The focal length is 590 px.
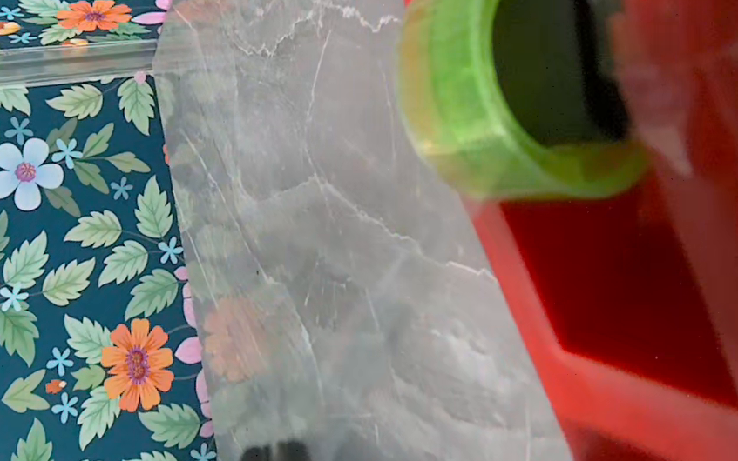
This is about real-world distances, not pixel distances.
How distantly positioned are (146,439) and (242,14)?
1.881 ft

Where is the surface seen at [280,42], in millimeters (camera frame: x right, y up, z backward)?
(-51, 103, -327)

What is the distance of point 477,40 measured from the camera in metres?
0.077

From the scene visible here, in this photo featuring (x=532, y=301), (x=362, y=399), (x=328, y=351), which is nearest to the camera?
(x=532, y=301)

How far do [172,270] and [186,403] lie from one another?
0.529 feet

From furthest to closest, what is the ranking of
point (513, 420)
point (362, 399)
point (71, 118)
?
point (71, 118) → point (362, 399) → point (513, 420)

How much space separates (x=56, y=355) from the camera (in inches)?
27.82

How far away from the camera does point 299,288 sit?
0.372 m

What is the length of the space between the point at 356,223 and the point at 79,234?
1.894 ft

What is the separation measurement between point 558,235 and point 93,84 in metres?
0.781

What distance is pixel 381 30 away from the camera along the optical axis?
0.235 m

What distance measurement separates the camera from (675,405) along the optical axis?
0.311 ft

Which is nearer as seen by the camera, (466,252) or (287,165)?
(466,252)

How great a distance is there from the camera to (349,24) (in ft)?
0.843

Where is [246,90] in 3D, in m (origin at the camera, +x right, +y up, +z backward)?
(-0.086, 0.093, -0.396)

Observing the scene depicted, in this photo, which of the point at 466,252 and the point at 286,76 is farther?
the point at 286,76

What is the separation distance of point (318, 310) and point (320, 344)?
0.064 ft

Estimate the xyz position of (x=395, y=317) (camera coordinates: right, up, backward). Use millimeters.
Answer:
(10, -34, -271)

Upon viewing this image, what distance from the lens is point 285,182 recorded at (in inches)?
14.13

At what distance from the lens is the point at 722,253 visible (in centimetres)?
7.5

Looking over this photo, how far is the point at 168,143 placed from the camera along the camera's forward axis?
0.681m

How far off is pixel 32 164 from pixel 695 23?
2.621 feet
